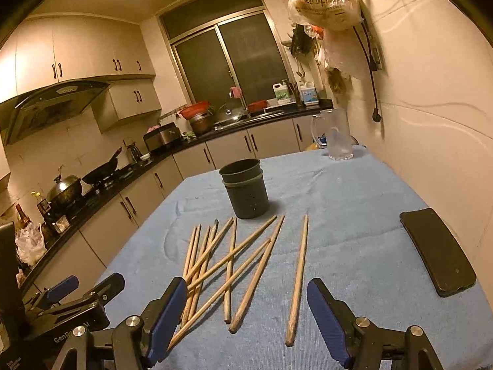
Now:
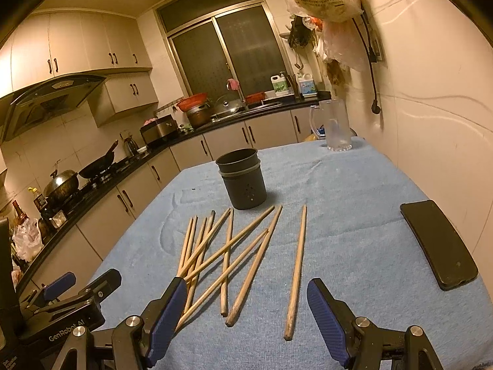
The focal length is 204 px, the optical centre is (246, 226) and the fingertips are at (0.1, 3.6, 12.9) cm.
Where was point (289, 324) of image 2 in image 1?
[291, 331]
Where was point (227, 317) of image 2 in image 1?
[230, 324]
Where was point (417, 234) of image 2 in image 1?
[416, 242]
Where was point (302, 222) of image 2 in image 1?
[303, 231]
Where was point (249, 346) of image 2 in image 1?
[251, 352]
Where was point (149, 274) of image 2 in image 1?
[153, 281]
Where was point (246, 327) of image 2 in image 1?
[248, 334]
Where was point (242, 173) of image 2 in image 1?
[245, 184]
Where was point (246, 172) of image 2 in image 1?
[249, 182]
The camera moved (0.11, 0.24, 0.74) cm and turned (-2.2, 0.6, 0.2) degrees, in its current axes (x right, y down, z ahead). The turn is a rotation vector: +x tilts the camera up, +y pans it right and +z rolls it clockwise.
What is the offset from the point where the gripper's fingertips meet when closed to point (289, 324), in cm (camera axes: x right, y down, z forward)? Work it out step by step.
Same point in image 1: (291, 331)
Lens distortion: too large to triangulate
Estimated depth ≈ 18.0 cm
Right of the camera ≈ 4.2 cm
Down from the camera ≈ 9.7 cm
From the fingertips = (right, down, depth) - fingertips = (4.2, 9.7, 18.0) - (0.1, 3.6, 12.9) = (4.1, 6.1, 5.1) cm
If I closed now, would that point be between the fingertips? no
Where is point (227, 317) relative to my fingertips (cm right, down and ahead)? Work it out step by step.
Same point in image 1: (230, 324)
Lens distortion: small
With the camera's turn undone = (230, 324) rotated by (2.2, -0.6, -0.2) degrees = (228, 315)
Shift in y = 315 - 317 = -2 px, too small to triangulate
Estimated depth ≈ 20.8 cm
Right of the camera ≈ -2.1 cm
Down from the camera ≈ 10.1 cm
From the fingertips = (right, down, depth) - fingertips = (-2.1, 10.1, 20.8) - (0.1, 3.6, 12.9) = (-2.2, 6.5, 7.9) cm
If I closed now, would that point be between the fingertips? no
